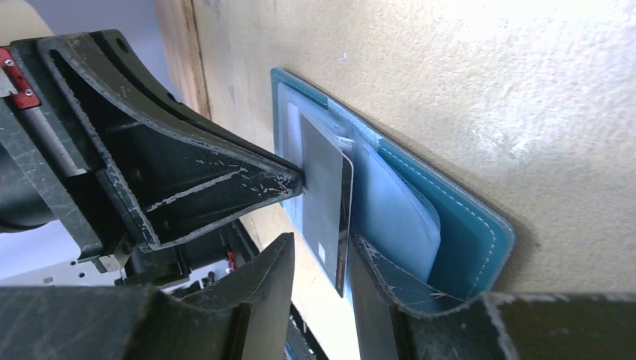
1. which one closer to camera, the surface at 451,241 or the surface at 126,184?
The surface at 451,241
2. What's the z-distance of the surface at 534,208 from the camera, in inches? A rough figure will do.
3 in
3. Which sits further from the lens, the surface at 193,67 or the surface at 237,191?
The surface at 193,67
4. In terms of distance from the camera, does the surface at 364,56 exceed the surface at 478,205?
Yes
